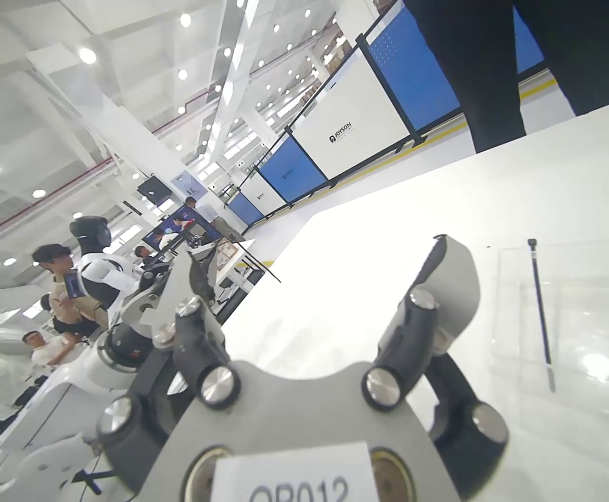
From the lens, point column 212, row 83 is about 483 cm away.
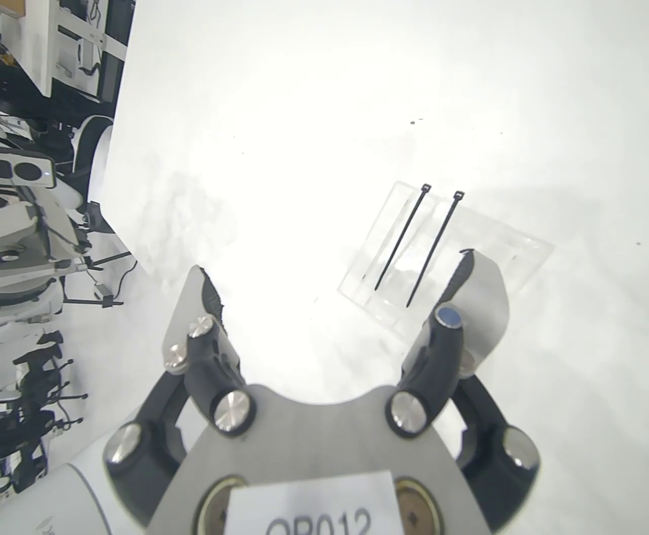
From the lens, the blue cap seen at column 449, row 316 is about 7 cm away.
